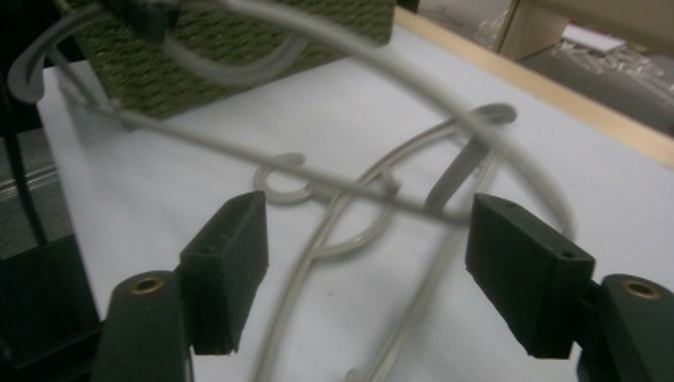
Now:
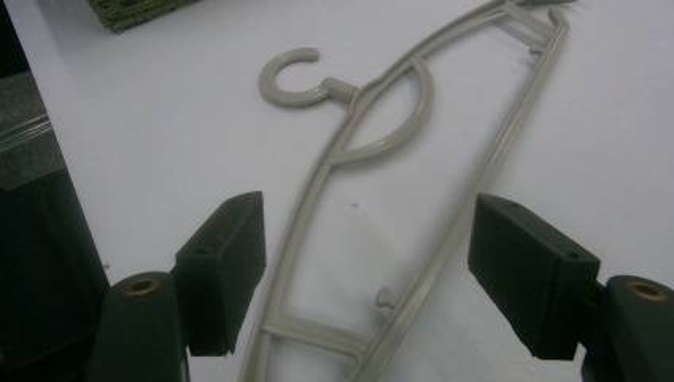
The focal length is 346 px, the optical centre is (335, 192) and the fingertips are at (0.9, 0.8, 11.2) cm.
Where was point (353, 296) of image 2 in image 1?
[328, 373]
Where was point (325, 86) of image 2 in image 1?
[309, 188]
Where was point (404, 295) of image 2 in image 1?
[373, 367]
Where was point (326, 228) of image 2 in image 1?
[306, 314]
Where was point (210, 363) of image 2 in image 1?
out of view
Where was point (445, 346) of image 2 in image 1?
out of view
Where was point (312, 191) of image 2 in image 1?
[295, 281]
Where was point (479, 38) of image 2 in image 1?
[435, 150]
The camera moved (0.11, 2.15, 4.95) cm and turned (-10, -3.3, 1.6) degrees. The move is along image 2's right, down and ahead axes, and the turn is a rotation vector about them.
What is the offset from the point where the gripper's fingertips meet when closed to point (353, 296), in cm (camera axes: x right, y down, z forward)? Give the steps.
In image 1: (328, 373)
Lens distortion: small
Without the rotation = (328, 373) rotated by (10, 3.3, -1.6) degrees = (352, 302)
Parallax in y = 302 − 296 = 6 px, too small to triangulate
Estimated depth ≈ 17.8 cm
Right of the camera = (x − centre x) × depth / focal length = (353 − 335) × 17.8 / 346 = 0.9 cm
Down from the camera = (y − centre y) × depth / focal length = (296 − 192) × 17.8 / 346 = 5.4 cm
Offset = (right, down, depth) − fingertips = (0.9, 5.4, 17.8) − (0.9, 0.8, 11.2) = (0.0, 4.6, 6.6) cm
Would closing now pinch that exact spot? no
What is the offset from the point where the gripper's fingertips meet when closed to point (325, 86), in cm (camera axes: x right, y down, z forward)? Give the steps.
In image 1: (309, 188)
Lens distortion: small
Without the rotation = (309, 188) rotated by (10, 3.3, -1.6) degrees = (328, 127)
Parallax in y = 127 − 86 = 41 px
Pixels from centre = 127 − 192 = -65 px
Depth = (focal length × move down − pixels from centre × move ahead) / parallax = (346 × 2.15 − (-65) × 4.95) / 41 = (743.9 − (-321.75)) / 41 = 1065.65 / 41 = 26.0 cm
Right of the camera = (x − centre x) × depth / focal length = (325 − 335) × 26.0 / 346 = -0.8 cm
Down from the camera = (y − centre y) × depth / focal length = (86 − 192) × 26.0 / 346 = -8.0 cm
Offset = (right, down, depth) − fingertips = (-0.8, -8.0, 26.0) − (0.9, 0.8, 11.2) = (-1.7, -8.8, 14.8) cm
Would closing now pinch that exact spot? no
